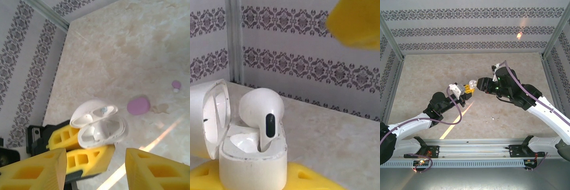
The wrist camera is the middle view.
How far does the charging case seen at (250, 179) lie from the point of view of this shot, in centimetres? 6.8 centimetres
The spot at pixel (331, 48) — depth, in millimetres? 719 millimetres
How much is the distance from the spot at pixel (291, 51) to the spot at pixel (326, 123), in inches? 10.1 inches
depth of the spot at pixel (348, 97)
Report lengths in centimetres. 74.7 centimetres
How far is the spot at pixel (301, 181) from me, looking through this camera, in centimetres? 7.6 centimetres
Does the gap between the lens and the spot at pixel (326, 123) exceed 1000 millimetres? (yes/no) no
